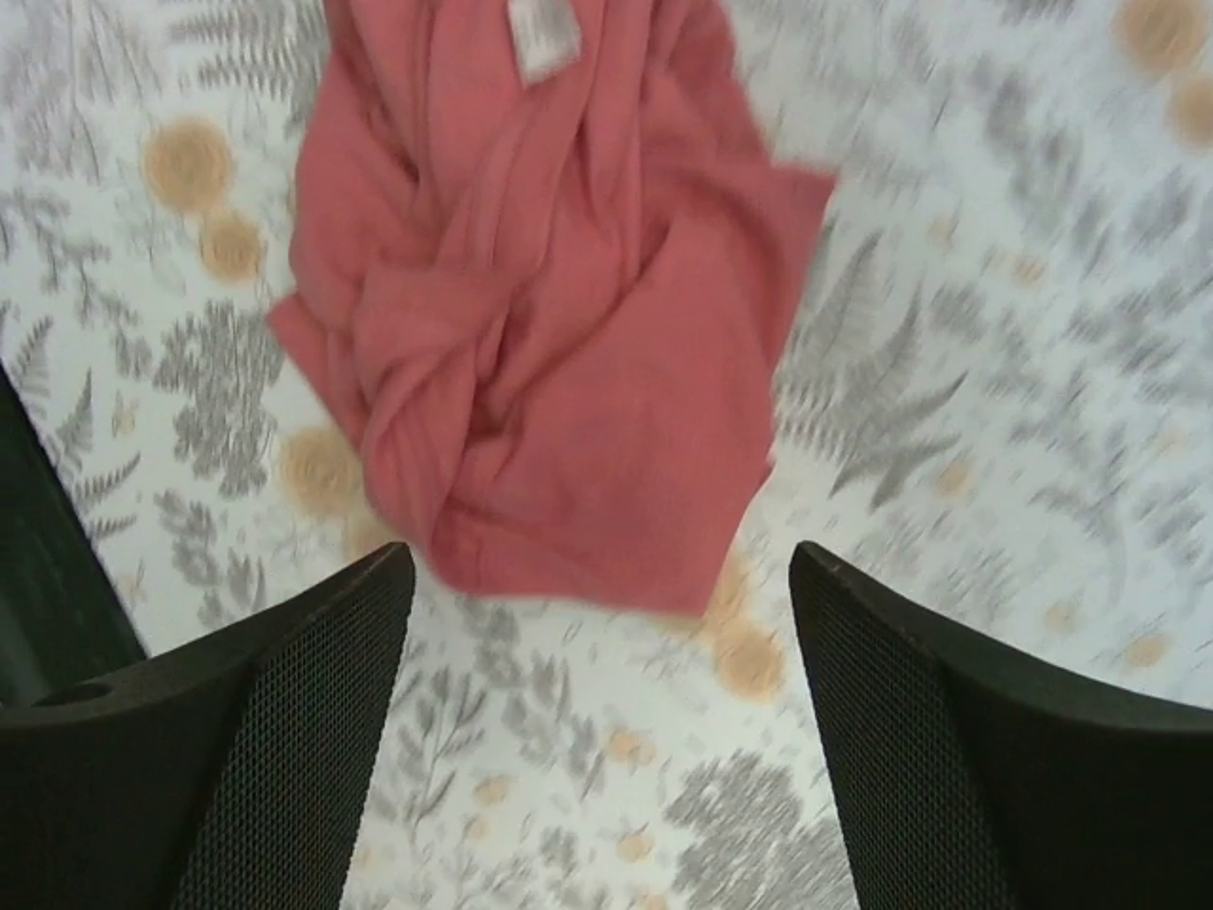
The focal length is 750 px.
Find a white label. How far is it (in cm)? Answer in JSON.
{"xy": [544, 27], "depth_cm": 25.1}
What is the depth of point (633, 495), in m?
0.30
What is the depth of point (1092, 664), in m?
0.33
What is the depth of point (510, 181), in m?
0.26
